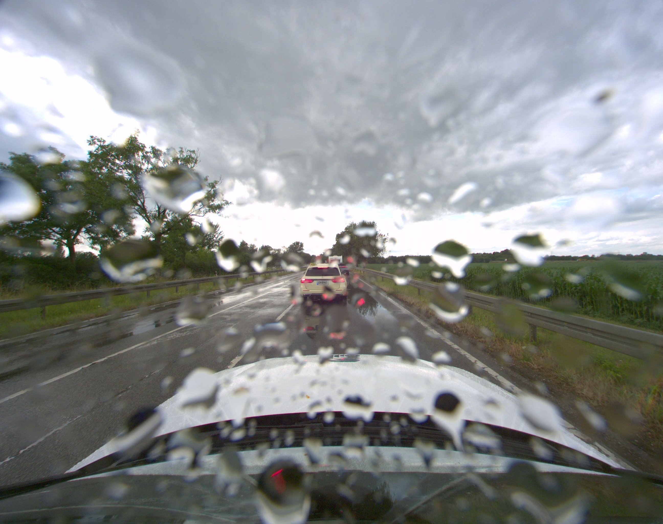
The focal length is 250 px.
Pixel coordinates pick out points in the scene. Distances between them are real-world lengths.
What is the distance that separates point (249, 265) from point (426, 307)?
173 ft

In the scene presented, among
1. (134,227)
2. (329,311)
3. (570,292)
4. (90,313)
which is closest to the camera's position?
(329,311)

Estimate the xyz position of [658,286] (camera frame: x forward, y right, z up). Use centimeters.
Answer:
(955, 1239, -97)

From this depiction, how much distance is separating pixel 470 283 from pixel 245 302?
1799 centimetres

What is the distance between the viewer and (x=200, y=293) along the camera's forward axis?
13584 mm

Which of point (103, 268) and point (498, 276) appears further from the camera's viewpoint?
point (103, 268)

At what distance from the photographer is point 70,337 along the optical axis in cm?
746

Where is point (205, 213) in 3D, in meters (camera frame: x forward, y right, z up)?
(21.25, -11.18, 3.99)

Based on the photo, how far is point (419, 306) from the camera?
8005 millimetres

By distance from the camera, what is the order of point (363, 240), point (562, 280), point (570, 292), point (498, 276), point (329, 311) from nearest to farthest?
point (329, 311)
point (570, 292)
point (562, 280)
point (498, 276)
point (363, 240)

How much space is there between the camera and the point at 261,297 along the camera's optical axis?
1127cm

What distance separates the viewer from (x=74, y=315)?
7.99 m

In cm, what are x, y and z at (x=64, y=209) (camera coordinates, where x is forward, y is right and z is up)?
(2101, -2305, 422)

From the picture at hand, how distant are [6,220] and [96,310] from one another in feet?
85.1

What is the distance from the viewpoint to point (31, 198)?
1936cm

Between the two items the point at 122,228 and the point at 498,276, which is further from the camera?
the point at 122,228

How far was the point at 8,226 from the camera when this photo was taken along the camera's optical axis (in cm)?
2004

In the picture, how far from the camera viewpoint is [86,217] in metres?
20.8

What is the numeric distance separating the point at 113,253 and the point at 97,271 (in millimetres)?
3817

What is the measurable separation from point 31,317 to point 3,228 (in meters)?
21.5

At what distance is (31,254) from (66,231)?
405 centimetres

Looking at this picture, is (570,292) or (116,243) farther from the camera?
(116,243)

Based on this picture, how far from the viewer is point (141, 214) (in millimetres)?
18459
